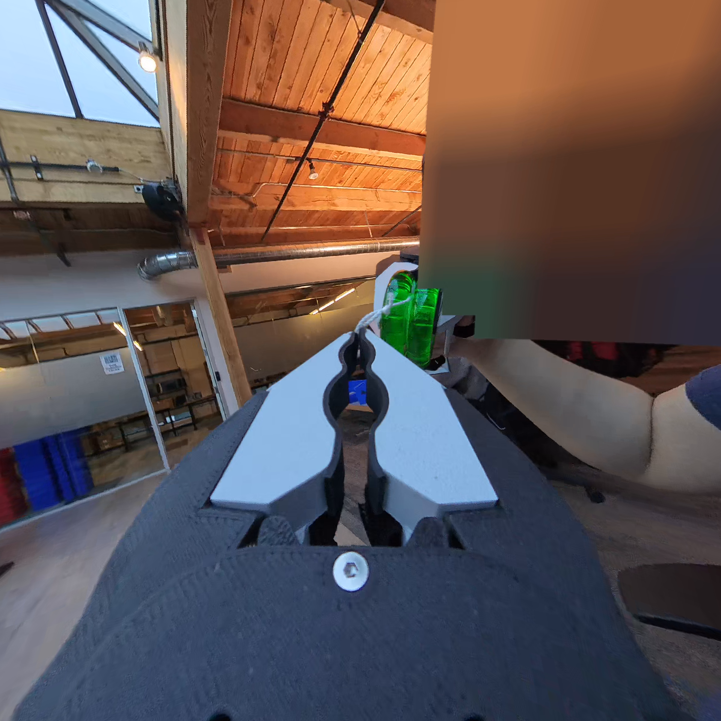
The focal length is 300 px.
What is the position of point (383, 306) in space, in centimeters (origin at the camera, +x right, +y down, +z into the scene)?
(1.3, -3.0, 17.0)

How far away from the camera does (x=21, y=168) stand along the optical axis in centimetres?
289.9

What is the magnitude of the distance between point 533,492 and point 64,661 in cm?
8.5

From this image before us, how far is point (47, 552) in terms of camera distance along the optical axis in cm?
258.0

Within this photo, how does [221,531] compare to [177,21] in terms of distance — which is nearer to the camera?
[221,531]

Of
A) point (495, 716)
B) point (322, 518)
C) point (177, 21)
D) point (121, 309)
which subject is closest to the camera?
point (495, 716)

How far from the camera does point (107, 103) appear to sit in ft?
10.788

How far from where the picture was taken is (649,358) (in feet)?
6.897

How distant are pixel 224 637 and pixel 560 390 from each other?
361 millimetres

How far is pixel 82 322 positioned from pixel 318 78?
4178 mm

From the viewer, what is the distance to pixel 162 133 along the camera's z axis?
11.190ft

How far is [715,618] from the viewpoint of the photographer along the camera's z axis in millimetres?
310

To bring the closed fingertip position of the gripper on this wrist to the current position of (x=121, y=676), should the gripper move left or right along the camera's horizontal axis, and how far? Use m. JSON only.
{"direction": "left", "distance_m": 0.031}

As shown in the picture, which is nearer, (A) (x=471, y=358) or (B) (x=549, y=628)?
(B) (x=549, y=628)

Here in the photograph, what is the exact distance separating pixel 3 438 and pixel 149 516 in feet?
18.387

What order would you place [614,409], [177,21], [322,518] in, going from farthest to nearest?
[177,21], [322,518], [614,409]

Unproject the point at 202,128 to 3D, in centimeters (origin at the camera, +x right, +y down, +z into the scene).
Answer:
(-118.8, -174.6, 228.2)

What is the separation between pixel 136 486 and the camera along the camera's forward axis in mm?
3951

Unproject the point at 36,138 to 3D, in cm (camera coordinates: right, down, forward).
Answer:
(-319.1, -218.5, 298.1)

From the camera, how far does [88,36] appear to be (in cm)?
283.2

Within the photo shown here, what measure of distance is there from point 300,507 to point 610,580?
5.000ft

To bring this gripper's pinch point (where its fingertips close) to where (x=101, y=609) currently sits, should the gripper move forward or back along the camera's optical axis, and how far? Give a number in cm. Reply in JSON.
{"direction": "back", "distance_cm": 10.3}

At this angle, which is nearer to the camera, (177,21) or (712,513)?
(712,513)

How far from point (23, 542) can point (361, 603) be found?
4731mm

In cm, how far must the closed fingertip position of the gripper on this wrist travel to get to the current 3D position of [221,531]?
10.8

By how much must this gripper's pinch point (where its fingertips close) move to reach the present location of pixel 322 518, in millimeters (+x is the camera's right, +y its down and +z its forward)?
(-46, 207, 216)

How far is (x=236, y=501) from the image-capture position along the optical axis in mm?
65
